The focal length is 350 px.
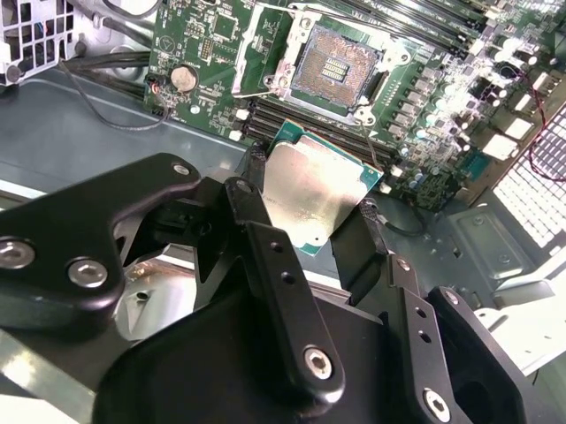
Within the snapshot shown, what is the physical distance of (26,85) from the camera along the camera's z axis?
273 millimetres

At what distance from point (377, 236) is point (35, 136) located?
0.760 ft

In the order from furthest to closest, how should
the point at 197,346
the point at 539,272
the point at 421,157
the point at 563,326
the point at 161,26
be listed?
the point at 563,326, the point at 421,157, the point at 161,26, the point at 539,272, the point at 197,346

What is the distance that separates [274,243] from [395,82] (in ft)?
0.81

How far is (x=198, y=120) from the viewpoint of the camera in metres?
0.31

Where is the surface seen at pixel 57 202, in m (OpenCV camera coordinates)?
(-0.048, -0.002, 0.074)

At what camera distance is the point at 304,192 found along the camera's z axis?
0.480 ft

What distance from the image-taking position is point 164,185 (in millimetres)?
95

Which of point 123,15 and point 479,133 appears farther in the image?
point 479,133

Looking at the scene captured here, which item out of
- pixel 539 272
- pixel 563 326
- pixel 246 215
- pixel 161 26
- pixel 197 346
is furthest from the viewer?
pixel 563 326

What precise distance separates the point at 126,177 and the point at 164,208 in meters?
0.01

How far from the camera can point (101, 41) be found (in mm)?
291

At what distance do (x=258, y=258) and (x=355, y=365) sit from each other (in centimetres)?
3.2

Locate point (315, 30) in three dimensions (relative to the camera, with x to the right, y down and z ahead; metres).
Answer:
(0.025, -0.136, 0.262)

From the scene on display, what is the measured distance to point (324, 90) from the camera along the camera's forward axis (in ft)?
0.95

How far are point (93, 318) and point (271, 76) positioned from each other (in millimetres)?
261

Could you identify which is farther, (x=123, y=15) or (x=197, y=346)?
(x=123, y=15)

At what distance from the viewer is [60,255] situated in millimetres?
63

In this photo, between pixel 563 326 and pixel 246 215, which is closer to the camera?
pixel 246 215

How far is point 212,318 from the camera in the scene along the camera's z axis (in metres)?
0.07

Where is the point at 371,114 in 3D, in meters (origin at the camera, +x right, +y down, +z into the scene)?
(0.078, -0.083, 0.303)

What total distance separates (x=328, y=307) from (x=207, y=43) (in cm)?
25.3

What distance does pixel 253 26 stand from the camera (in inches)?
10.47
